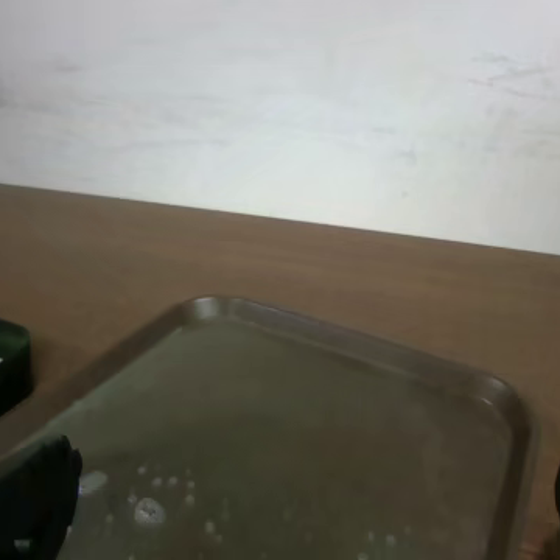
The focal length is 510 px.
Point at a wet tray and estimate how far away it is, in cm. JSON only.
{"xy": [282, 437], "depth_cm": 32.9}
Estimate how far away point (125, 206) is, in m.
0.693
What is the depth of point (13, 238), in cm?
59.3
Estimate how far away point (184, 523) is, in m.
0.273
